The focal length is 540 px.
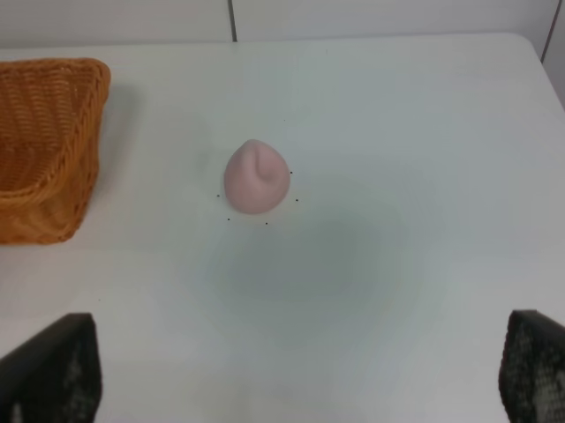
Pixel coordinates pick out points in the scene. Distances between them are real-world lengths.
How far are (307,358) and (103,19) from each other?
0.537 meters

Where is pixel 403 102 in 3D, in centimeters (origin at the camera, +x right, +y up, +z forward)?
(13.2, 12.2, 59.9)

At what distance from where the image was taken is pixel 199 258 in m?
0.457

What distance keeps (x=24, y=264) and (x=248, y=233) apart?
18.9 centimetres

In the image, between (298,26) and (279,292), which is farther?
(298,26)

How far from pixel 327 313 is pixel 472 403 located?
0.119 metres

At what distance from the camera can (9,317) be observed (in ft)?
1.392

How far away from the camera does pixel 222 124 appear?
22.69 inches

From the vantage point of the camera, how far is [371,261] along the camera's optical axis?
0.453 meters

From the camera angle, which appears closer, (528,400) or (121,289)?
(528,400)

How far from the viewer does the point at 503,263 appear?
450 mm

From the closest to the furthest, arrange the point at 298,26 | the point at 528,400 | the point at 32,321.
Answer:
1. the point at 528,400
2. the point at 32,321
3. the point at 298,26

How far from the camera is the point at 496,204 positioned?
19.41 inches

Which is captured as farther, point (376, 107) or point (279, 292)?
point (376, 107)

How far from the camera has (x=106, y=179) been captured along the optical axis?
521 mm

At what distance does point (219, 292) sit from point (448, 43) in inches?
17.55

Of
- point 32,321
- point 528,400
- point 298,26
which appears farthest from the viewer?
point 298,26

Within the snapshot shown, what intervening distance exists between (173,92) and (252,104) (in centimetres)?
9.3

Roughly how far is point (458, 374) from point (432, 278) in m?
0.081

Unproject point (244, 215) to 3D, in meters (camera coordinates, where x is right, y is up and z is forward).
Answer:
(-0.036, -0.003, 0.489)

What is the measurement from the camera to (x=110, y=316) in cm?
42.2

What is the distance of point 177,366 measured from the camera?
0.395 meters

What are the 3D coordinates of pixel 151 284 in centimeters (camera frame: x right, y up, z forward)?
(-10.9, -5.9, 44.2)
